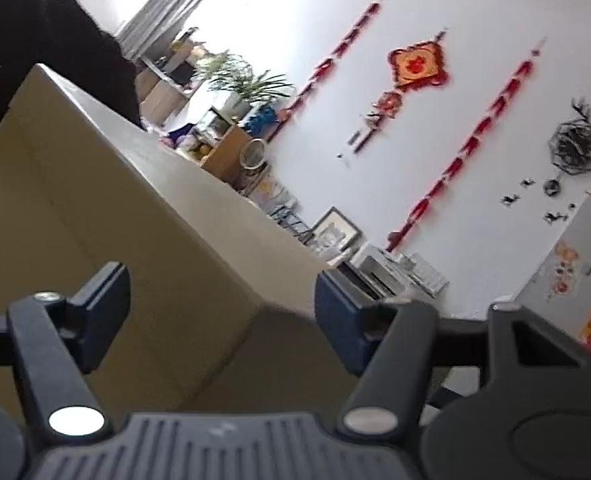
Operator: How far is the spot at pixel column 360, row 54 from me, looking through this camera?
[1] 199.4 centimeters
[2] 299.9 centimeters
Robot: [2]
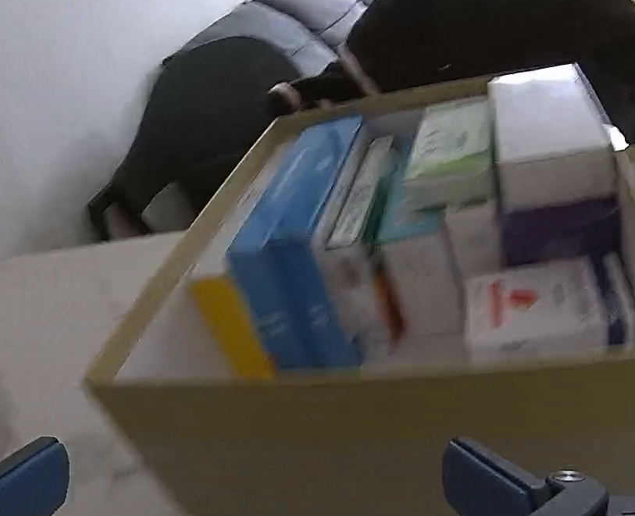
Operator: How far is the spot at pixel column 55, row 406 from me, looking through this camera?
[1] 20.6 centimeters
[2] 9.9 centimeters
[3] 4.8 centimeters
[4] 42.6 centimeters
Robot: [4]
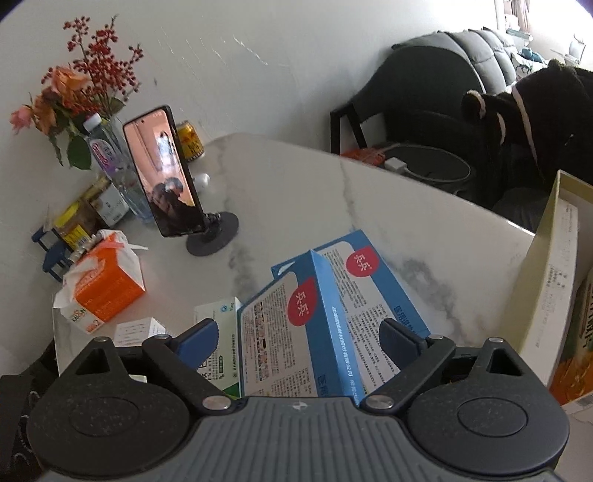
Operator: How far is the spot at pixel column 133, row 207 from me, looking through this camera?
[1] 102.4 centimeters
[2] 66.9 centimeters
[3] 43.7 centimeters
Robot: [3]
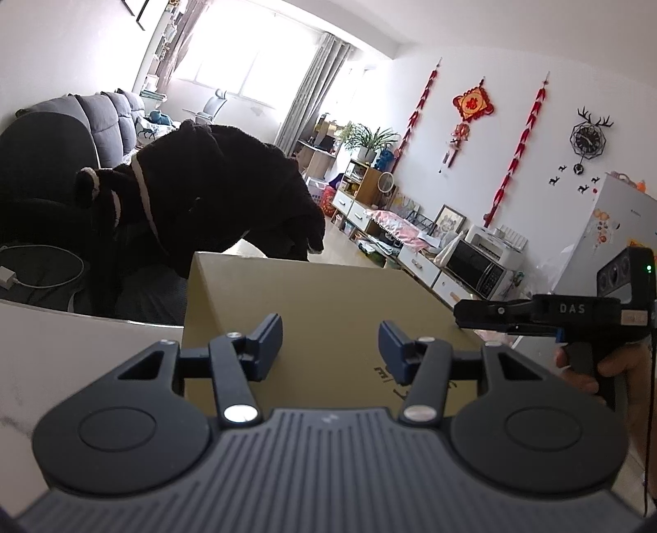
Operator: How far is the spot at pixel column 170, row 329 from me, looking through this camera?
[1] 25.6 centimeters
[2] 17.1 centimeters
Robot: [1]
